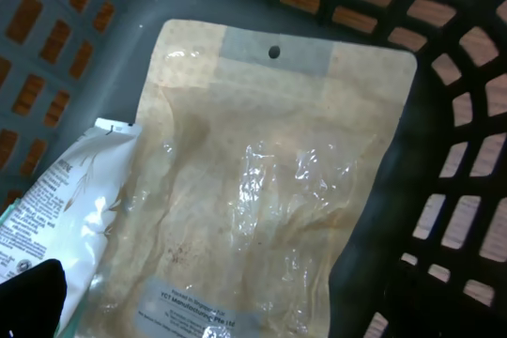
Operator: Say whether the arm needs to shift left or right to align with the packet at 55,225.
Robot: left
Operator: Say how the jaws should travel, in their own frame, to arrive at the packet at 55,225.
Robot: left by 9.4 centimeters, down by 3.3 centimeters, forward by 7.1 centimeters
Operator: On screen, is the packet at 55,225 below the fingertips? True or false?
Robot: false
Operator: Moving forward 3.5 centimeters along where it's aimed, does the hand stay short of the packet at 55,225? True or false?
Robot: true
